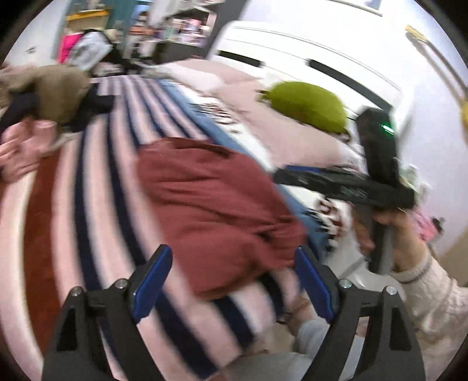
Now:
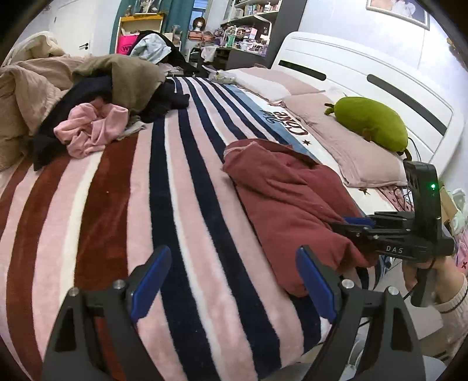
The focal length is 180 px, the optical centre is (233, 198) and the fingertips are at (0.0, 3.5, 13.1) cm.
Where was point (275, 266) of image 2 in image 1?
[186, 271]
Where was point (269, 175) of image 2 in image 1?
[168, 178]
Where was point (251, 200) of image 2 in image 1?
[160, 205]
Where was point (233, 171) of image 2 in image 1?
[142, 177]
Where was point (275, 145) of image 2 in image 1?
[187, 141]
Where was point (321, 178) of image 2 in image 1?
[238, 169]
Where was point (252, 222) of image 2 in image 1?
[162, 228]
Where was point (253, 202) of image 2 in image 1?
[159, 207]
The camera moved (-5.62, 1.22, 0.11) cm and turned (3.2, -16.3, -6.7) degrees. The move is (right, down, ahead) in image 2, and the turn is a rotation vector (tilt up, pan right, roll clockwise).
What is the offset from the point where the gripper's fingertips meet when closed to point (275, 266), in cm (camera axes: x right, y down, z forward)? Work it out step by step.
Same point in image 1: (186, 271)
Lens distortion: too large to triangulate
Depth: about 19.8 cm
Right of the camera: about 5.0 cm
Down from the camera: about 8.1 cm
From the fingertips = (right, down, depth) - fingertips = (5.0, 8.1, 19.8) - (0.0, 3.5, 13.1) = (5.0, 4.6, 6.7) cm
Is that point where the fingertips would close? no
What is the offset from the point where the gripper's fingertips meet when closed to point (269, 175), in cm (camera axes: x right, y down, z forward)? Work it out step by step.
Same point in image 1: (168, 178)
Lens distortion: too large to triangulate
Depth: about 24.6 cm
Right of the camera: about 5.1 cm
Down from the camera: about -3.2 cm
From the fingertips = (right, down, depth) - fingertips = (5.1, -3.2, 24.6) - (0.0, 3.5, 13.1) = (5.1, -6.7, 11.5) cm
Is that point where the fingertips would close? no
